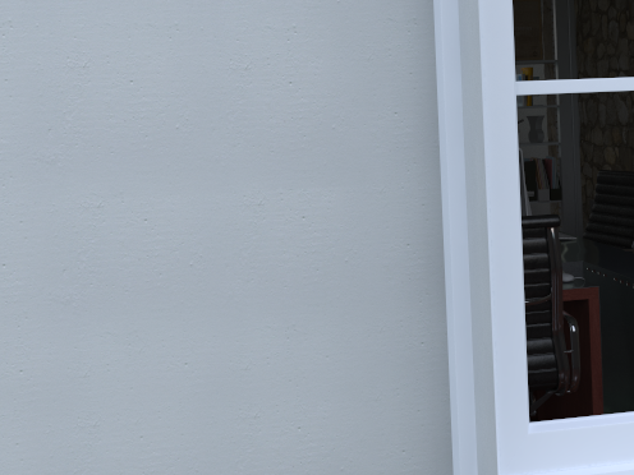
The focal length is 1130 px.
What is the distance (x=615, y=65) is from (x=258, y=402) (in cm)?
544

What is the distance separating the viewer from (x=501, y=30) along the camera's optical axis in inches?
70.1

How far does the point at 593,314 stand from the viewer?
3905 mm

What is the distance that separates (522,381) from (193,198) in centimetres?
61

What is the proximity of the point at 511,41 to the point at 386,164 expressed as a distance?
0.30 metres

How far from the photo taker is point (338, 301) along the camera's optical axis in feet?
6.30

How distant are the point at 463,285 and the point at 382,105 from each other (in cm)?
34

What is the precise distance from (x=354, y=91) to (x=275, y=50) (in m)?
0.15

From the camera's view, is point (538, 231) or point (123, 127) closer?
point (123, 127)

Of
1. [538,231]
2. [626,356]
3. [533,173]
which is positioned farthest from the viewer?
[533,173]

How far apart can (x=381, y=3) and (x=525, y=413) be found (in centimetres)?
72

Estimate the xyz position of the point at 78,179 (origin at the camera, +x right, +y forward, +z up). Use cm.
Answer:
(-38, 185, 9)

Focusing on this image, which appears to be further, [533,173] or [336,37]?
[533,173]

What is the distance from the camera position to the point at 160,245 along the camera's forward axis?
6.16 feet

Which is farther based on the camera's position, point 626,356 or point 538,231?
point 626,356

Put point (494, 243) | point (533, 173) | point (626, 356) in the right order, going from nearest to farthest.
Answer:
point (494, 243), point (626, 356), point (533, 173)

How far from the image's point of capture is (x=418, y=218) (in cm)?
192

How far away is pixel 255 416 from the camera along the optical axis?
1924 millimetres

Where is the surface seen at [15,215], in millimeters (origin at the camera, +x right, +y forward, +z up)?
(-470, 1849, 38)

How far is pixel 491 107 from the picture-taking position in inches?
70.5

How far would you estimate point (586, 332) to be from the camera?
13.0 ft

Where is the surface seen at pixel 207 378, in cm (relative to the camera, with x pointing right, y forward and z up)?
(-18, 191, -23)

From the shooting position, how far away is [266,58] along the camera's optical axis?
1.86 meters
